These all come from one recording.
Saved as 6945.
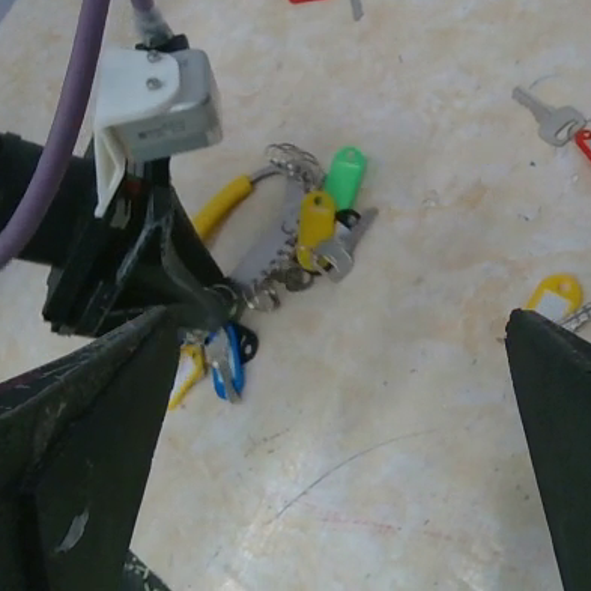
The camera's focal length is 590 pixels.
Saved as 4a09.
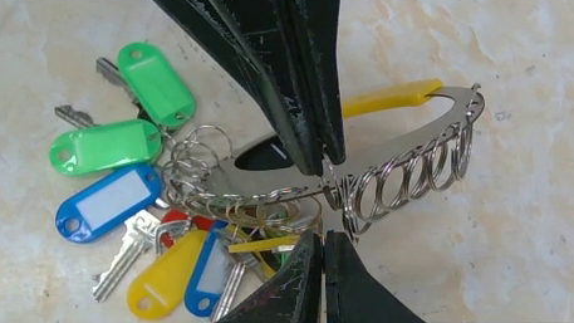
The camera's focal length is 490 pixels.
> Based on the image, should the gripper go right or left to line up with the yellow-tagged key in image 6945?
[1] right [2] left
1
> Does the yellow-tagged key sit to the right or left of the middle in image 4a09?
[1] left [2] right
1
